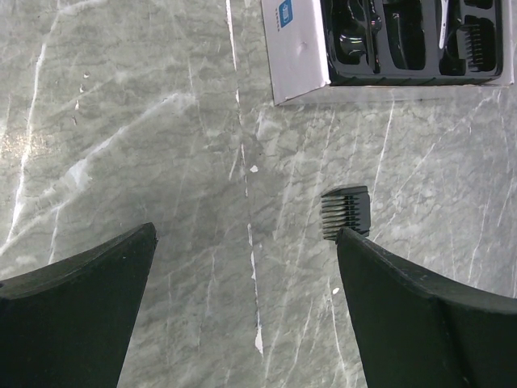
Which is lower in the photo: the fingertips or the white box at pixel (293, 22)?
the fingertips
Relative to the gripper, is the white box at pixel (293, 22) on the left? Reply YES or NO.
NO
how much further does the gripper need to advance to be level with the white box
149 millimetres
